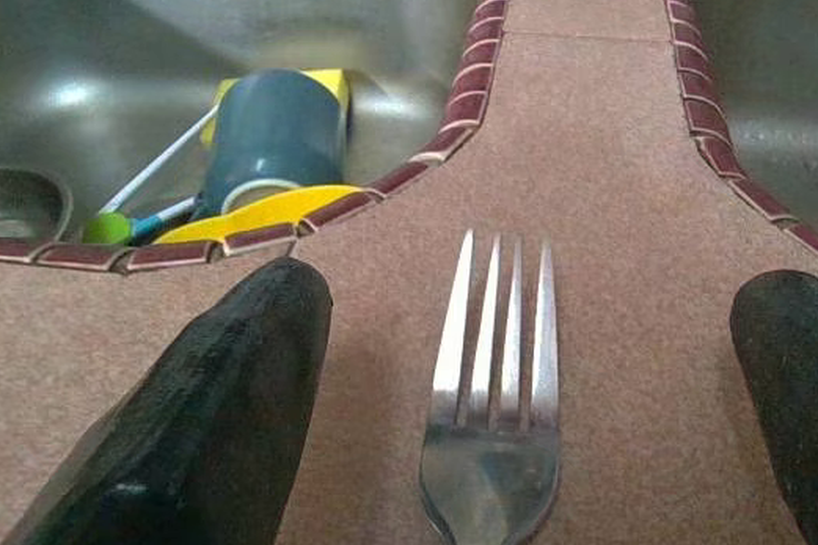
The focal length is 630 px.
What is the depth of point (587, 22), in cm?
24.0
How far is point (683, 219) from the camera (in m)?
0.15
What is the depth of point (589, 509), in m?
0.10
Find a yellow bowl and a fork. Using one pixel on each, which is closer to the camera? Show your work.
Yellow bowl: pixel (284, 206), depth: about 31.4 cm
Fork: pixel (487, 464), depth: about 10.6 cm
Depths: 10.6 < 31.4
Closer: fork
